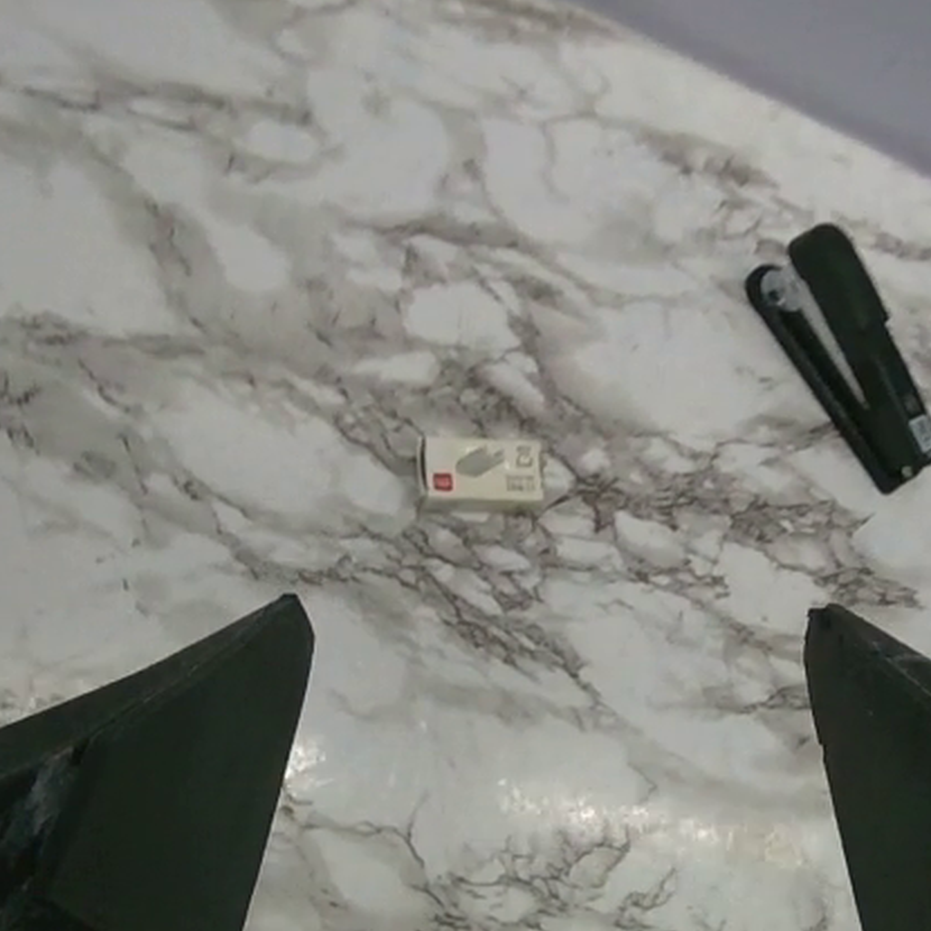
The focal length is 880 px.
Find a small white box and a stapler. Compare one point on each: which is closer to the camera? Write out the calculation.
Small white box: pixel (467, 472), depth ≈ 39.7 cm
Stapler: pixel (822, 310), depth ≈ 48.1 cm
Depths: 39.7 < 48.1
Closer to the camera: small white box
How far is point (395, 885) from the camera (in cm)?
34.2
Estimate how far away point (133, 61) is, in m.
0.425
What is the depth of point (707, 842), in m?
0.394
